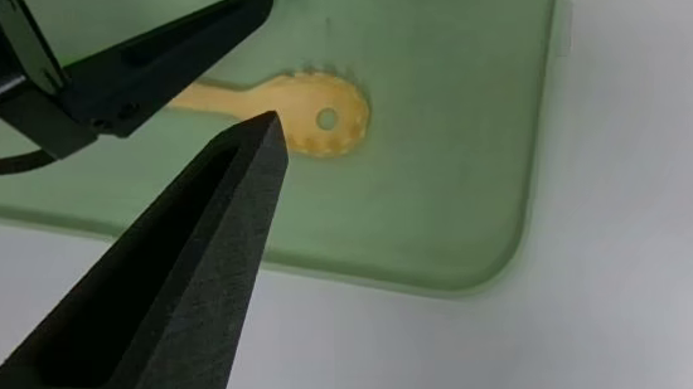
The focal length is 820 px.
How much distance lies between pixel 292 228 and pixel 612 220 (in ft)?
0.48

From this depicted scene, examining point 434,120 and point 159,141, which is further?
point 159,141

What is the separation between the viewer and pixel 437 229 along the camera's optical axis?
36.5 cm

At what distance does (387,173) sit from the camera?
1.231ft

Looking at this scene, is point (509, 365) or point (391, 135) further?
point (391, 135)

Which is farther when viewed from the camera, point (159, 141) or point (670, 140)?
point (159, 141)

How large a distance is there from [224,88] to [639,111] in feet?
0.63

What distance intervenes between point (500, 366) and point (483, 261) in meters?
0.05

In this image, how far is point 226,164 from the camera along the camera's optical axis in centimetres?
11.1

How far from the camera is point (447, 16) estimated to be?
370mm

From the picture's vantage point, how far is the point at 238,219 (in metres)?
0.11

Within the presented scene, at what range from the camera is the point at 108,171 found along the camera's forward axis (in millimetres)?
426

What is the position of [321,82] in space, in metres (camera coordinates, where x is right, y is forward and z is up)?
(-0.010, 0.378, 0.051)

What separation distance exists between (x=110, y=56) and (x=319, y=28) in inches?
5.00

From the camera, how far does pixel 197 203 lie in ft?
0.34

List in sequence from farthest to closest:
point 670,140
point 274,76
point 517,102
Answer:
point 274,76 > point 517,102 > point 670,140

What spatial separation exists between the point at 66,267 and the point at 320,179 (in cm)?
13.7

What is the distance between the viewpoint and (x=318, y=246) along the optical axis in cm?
38.5

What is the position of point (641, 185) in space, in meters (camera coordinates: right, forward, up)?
(0.126, 0.335, 0.004)

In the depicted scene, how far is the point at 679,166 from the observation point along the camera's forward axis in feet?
1.08

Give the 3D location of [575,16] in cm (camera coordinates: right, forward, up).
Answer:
(10.1, 35.0, 7.9)

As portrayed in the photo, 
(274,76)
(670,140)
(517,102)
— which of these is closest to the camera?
(670,140)

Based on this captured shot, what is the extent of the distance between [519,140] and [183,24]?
14.8cm
